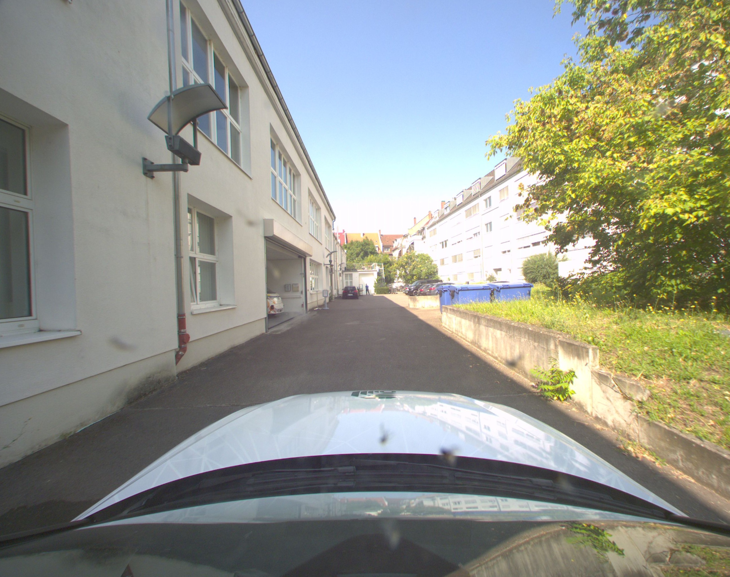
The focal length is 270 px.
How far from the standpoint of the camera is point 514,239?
96.9 feet

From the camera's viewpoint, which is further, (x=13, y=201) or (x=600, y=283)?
(x=600, y=283)

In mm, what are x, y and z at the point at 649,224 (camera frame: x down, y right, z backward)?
(-780, 3522, -3443)

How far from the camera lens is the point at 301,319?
43.2 feet

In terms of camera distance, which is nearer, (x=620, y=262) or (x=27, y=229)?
(x=27, y=229)

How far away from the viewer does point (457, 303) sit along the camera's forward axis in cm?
824

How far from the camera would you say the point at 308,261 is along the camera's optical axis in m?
16.1

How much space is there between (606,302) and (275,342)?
8767mm

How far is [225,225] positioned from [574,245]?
9198 mm

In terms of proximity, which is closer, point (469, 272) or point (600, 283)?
point (600, 283)

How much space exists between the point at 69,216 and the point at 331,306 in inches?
660

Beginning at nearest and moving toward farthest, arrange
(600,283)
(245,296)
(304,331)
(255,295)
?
(600,283)
(245,296)
(255,295)
(304,331)

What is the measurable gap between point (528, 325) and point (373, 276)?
135 feet

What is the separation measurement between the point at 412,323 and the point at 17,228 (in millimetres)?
9239

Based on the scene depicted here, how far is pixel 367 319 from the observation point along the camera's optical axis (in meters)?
12.4

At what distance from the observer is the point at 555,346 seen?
3.57m

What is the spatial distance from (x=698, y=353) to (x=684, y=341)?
191 millimetres

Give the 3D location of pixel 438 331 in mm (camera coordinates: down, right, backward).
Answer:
(1337, 2081, -8337)

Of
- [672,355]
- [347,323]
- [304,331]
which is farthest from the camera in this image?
[347,323]

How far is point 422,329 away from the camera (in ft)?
28.6

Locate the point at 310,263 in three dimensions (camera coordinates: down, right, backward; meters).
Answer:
(-1.42, -3.61, -16.53)

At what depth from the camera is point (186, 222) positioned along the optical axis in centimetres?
516

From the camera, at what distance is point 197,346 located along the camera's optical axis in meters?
5.37
